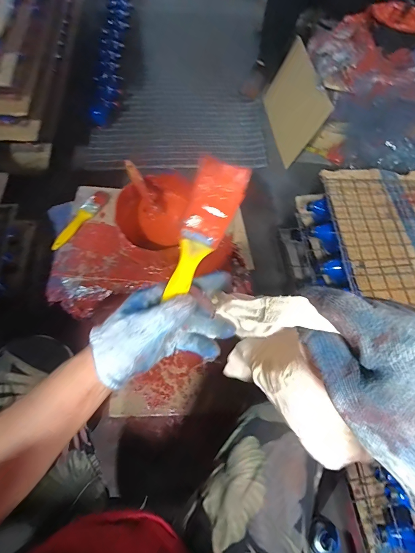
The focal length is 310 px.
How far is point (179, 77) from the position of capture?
4.919ft

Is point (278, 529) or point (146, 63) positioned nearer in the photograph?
point (278, 529)

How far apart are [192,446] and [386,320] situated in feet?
2.385

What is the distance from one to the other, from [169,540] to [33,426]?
0.777 ft

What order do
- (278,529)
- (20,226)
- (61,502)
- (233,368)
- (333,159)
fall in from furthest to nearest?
1. (333,159)
2. (20,226)
3. (233,368)
4. (61,502)
5. (278,529)

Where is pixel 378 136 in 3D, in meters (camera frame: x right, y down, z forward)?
(0.634, -0.521, 1.146)

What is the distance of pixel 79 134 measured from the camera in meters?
1.224

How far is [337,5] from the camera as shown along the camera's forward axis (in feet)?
4.773

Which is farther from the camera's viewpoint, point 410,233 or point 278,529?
point 410,233

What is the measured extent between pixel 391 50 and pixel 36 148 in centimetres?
122.8

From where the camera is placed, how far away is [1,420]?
287mm

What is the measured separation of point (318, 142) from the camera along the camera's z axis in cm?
126.0

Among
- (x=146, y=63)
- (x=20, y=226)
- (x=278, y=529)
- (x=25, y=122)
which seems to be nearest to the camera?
(x=278, y=529)

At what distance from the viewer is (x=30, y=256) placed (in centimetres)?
93.8

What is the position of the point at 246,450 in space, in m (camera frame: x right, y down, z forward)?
(0.050, 0.223, 0.395)

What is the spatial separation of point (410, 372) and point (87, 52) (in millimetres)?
1675

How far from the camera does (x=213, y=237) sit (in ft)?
0.838

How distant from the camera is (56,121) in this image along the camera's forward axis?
113.5cm

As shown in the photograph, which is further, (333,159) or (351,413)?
(333,159)

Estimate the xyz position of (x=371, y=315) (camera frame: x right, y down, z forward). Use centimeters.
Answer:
(9.8, 2.3, 18.4)

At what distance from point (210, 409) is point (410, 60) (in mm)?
1224

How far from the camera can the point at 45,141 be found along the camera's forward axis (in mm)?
1076

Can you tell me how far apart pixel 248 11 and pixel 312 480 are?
247.7cm
